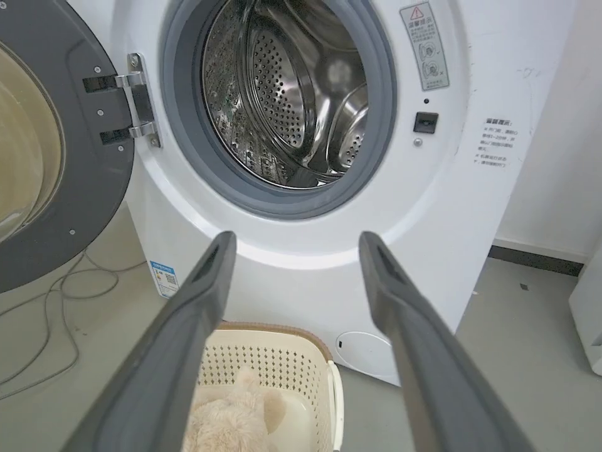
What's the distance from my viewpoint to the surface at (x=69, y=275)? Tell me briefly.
The depth is 84.4 centimetres.

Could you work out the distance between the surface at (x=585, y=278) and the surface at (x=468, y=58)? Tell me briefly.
Straight line: 66.4 centimetres.

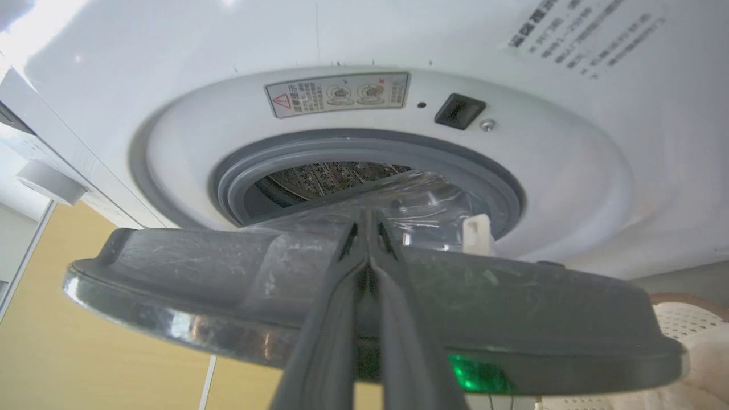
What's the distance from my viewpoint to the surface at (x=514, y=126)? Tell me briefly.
The depth is 17.3 centimetres.

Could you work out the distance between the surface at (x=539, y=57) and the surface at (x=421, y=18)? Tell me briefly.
Straight line: 5.2 centimetres.

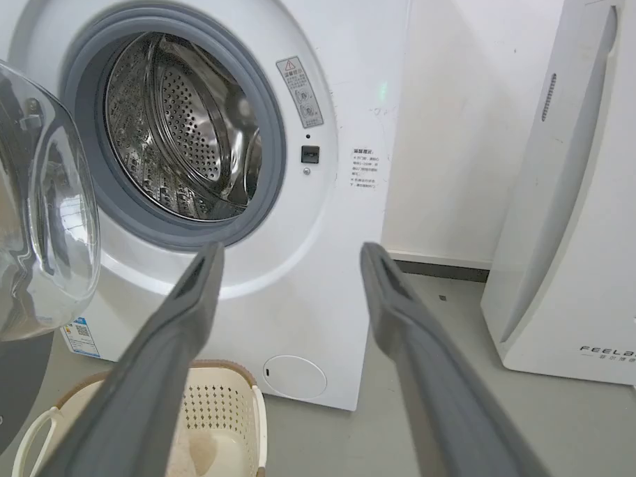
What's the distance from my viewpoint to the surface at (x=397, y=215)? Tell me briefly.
The depth is 96.9 centimetres.

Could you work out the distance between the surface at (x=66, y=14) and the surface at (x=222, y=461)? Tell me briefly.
Straight line: 68.5 centimetres.

